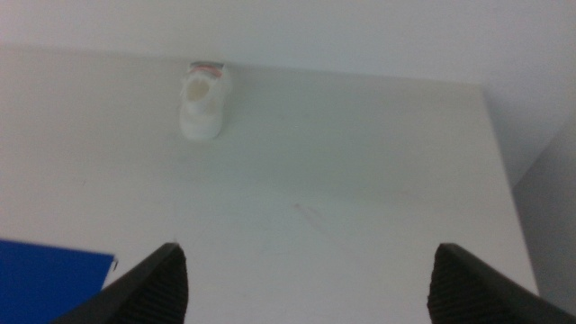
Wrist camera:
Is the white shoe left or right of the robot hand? Left
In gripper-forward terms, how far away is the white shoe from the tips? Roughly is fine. 15 inches
